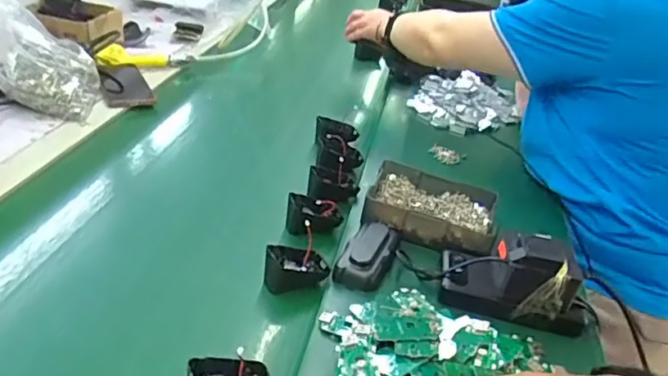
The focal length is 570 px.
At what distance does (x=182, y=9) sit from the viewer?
4.730 feet

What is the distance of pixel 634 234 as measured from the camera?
803mm

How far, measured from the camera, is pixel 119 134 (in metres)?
0.93

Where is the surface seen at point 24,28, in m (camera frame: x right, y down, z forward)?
(-0.483, -0.250, 0.884)

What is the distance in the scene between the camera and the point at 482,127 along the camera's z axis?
107.2 cm

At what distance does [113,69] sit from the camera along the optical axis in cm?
108.0

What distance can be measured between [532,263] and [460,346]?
0.12 m

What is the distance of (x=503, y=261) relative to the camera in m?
0.58

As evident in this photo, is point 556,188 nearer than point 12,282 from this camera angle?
No

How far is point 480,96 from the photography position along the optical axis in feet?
3.76

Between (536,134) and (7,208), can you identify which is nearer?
(7,208)

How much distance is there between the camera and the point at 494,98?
1.16 meters

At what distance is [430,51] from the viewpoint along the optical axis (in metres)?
0.96

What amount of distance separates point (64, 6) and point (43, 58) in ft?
1.02

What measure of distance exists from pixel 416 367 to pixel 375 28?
77.3 centimetres

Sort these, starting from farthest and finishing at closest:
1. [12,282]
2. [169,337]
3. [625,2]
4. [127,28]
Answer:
[169,337] > [127,28] > [625,2] > [12,282]

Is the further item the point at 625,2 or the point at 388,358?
the point at 625,2

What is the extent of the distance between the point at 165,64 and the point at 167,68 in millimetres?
15

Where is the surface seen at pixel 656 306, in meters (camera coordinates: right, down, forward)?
(0.464, 0.172, 0.815)

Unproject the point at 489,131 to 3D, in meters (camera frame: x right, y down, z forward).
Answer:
(0.288, -0.105, 1.045)

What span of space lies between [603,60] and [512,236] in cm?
34.4

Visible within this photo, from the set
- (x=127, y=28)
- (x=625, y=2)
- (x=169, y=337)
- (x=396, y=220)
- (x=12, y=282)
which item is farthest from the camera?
(x=169, y=337)

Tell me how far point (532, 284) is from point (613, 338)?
325mm
